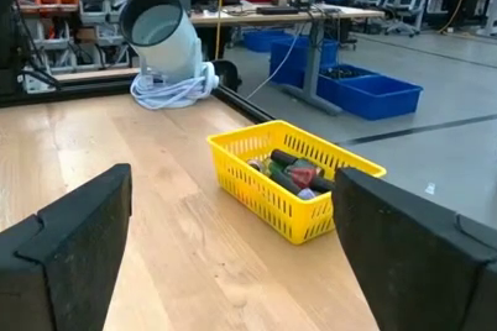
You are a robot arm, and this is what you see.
Prompt: How far are the tips of the gripper jaws from the yellow tray @ (302, 219)? Tell me briefly.
Response: Distance from the claw tips to the yellow tray @ (302, 219) is estimated at 259 millimeters.

